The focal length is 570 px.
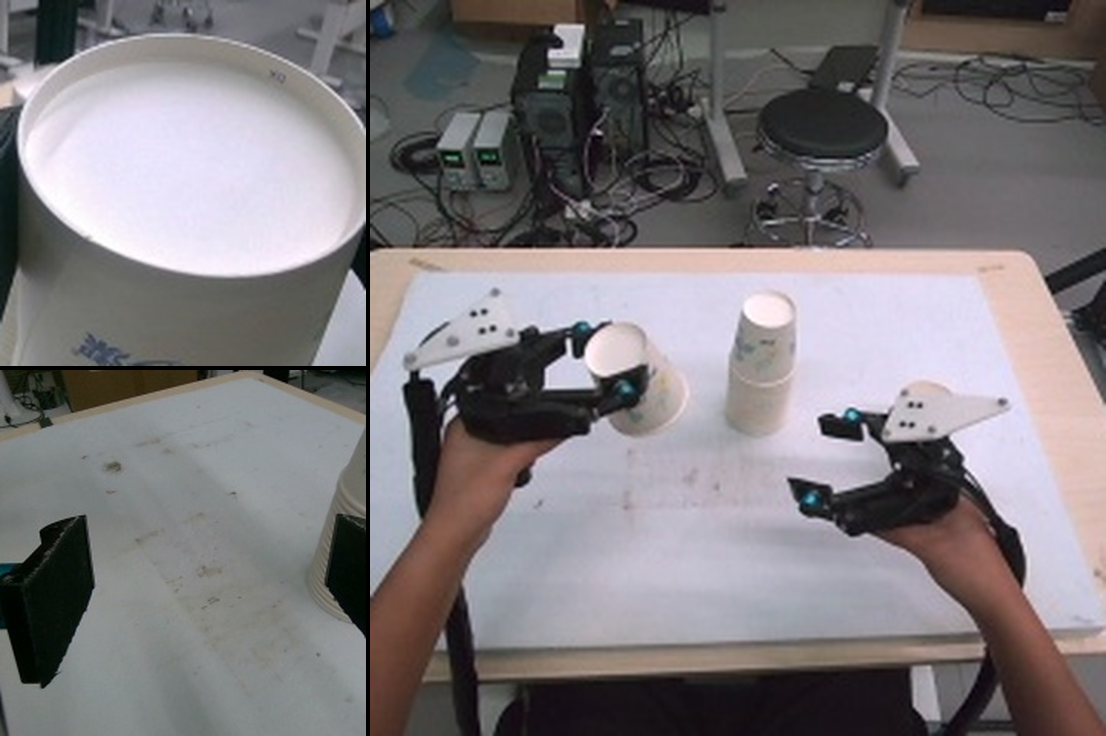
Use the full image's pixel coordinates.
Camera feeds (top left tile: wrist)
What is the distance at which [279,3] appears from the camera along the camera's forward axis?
158.27 inches

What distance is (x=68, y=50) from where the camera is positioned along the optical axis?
146.7 centimetres

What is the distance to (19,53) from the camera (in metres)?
2.41

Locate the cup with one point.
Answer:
(190, 260)

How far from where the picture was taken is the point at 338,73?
292.0 cm

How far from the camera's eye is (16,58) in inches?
91.98

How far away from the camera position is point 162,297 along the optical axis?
0.07 m

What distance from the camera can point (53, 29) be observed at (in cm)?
141.0

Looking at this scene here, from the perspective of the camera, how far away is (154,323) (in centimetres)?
7.0
